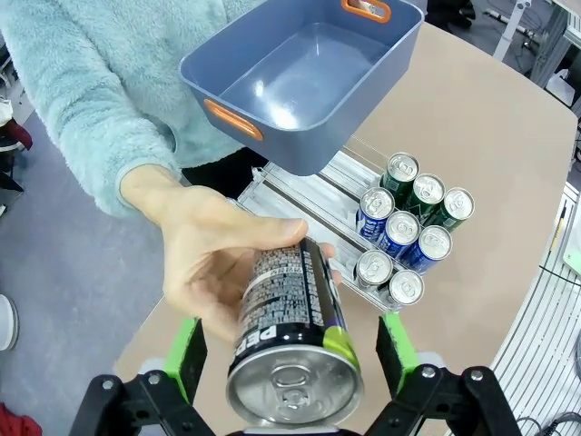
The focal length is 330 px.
> what depth is the black Pepsi can near 291,341 at
Tell me briefly.
Roughly 10.4 cm from the viewpoint.
> what depth is the point at 299,126 at
Tell me briefly.
Roughly 39.3 cm from the viewpoint.
> what depth is the point at 160,249 at
Tell me briefly.
Roughly 160.6 cm from the viewpoint.
> what depth is the point at 416,166 at
Tell me briefly.
Roughly 48.5 cm from the viewpoint.
> what depth is the point at 23,135 at
Tell me briefly.
Roughly 174.9 cm from the viewpoint.
